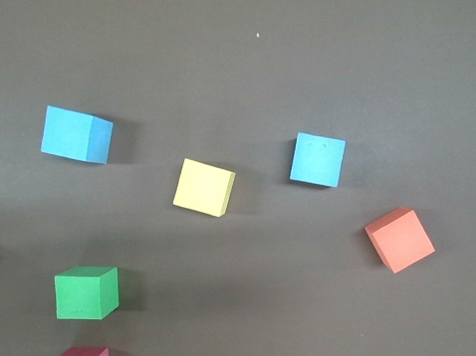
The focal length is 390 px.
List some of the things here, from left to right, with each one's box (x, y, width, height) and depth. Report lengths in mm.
1. light blue cube: [41, 106, 73, 58], 483 mm
2. green cube: [55, 267, 64, 53], 509 mm
3. yellow cube: [173, 158, 62, 59], 490 mm
4. light blue cube: [290, 133, 56, 54], 487 mm
5. orange cube: [364, 207, 71, 66], 496 mm

